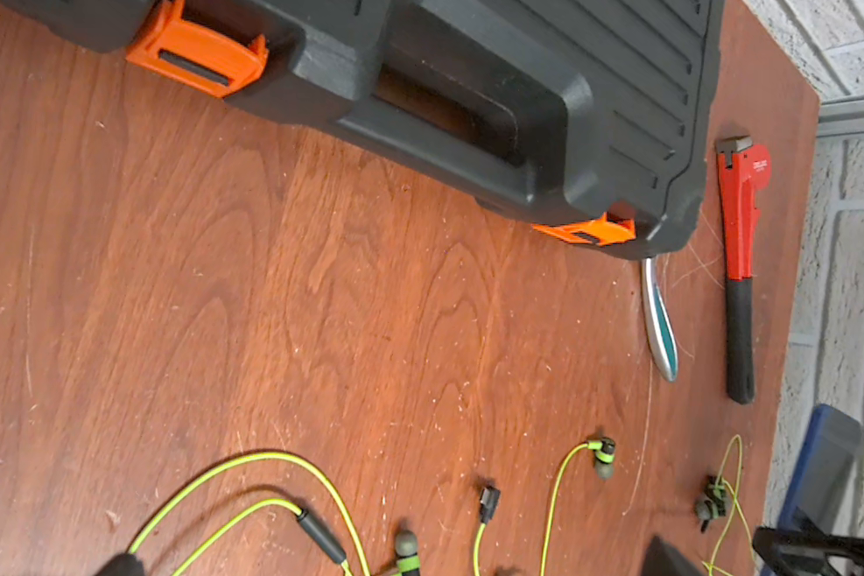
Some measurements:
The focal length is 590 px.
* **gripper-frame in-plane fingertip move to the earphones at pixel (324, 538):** 3.5 cm left; 16.0 cm down
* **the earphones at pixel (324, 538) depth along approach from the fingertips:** 12.6 cm
